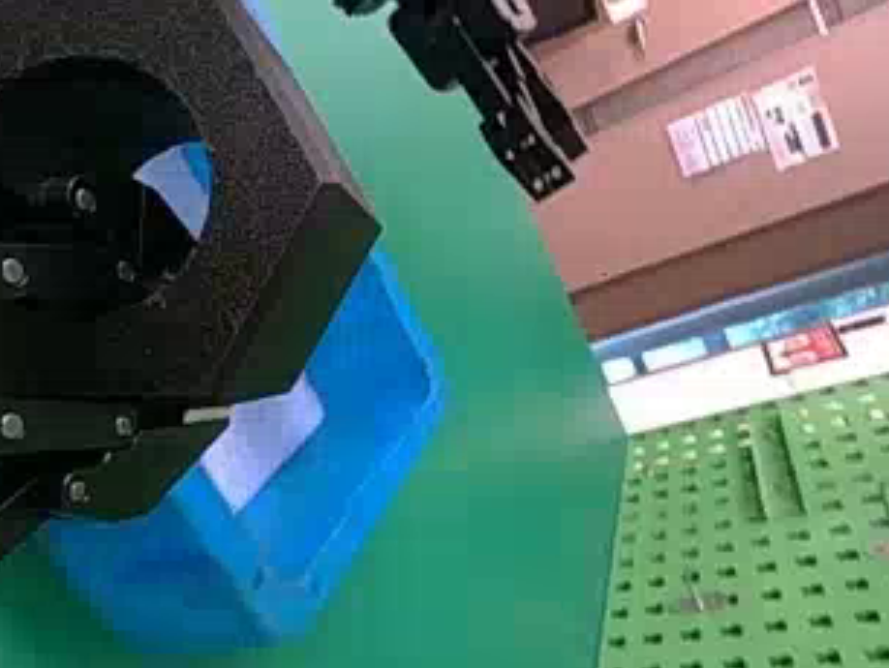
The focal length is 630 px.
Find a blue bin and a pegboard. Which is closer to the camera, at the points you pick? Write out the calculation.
Blue bin: at (204, 579), depth ≈ 26.3 cm
Pegboard: at (751, 524), depth ≈ 92.7 cm
Compare the depths: 26.3 < 92.7
Closer to the camera: blue bin
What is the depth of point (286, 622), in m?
0.28
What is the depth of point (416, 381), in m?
0.46
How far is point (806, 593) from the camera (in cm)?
78.2
